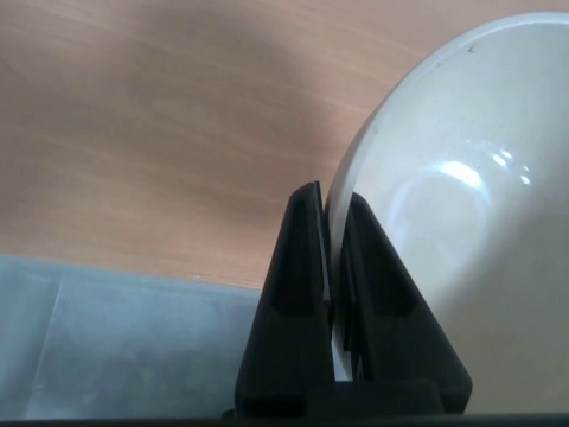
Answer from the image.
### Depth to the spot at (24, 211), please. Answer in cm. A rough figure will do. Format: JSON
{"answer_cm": 23}

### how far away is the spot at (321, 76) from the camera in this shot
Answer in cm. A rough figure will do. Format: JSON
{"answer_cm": 29}

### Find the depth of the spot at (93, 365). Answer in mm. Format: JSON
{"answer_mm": 885}

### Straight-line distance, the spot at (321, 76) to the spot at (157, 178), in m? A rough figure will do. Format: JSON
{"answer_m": 0.14}

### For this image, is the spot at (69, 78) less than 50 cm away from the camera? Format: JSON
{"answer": true}

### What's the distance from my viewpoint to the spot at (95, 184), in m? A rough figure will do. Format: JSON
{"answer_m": 0.24}

